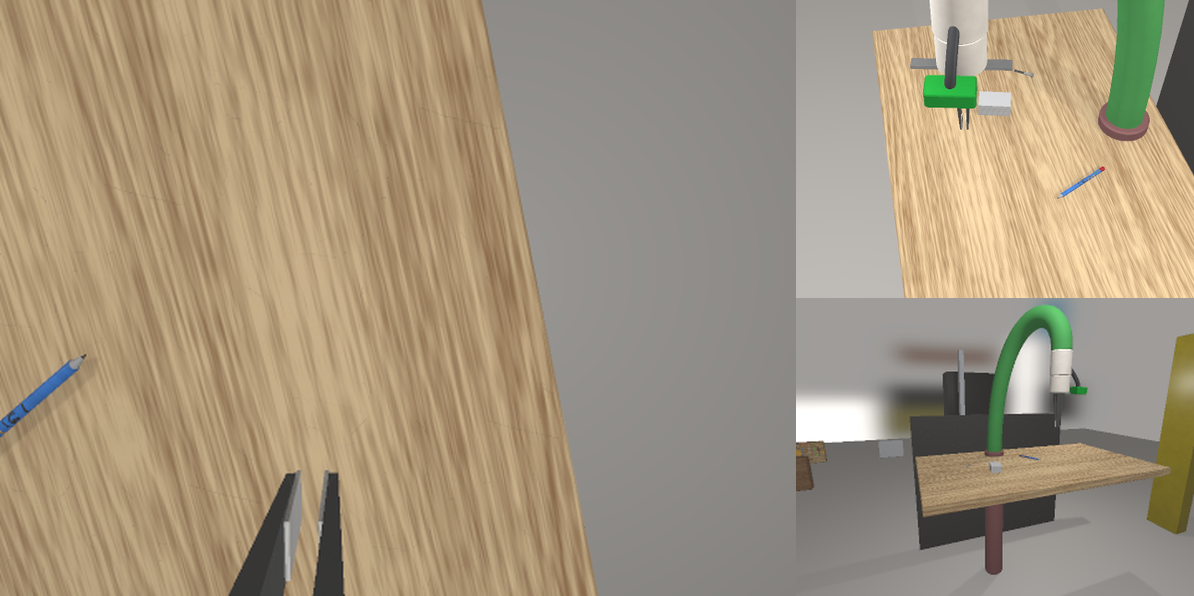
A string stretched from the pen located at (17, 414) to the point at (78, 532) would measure 3.2 inches.
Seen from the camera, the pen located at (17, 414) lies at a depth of 10.1 inches.
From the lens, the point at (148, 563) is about 11.0 inches away.
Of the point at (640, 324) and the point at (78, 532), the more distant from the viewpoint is the point at (640, 324).
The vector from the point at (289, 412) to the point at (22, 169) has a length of 8.0 inches.
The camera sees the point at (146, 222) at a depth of 10.2 inches.
